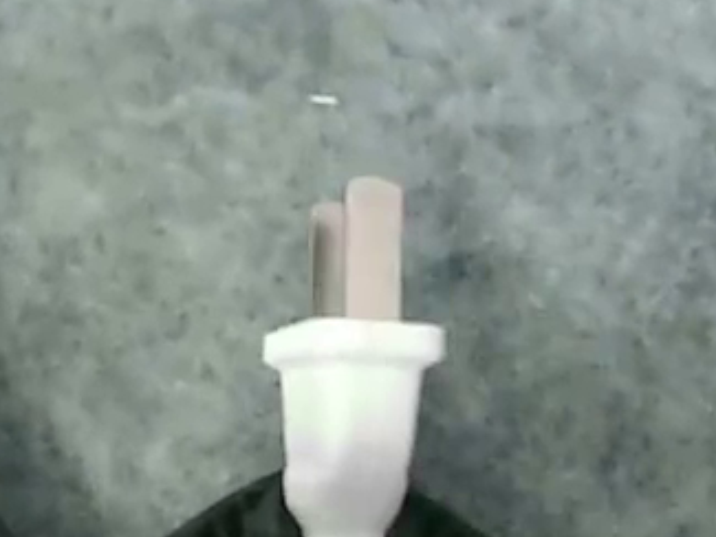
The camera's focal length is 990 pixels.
Of the white two-prong plug at <351, 401> and point <190, 392>, the one farther from the camera is point <190, 392>.
Of point <382, 278> and point <386, 67>, the one farther from the camera is point <386, 67>.
Of point <384, 190> and point <549, 170>, the one farther from the camera is point <549, 170>.
The distance of the white two-prong plug at <351, 401> from point <510, 274> is about 4.8cm.
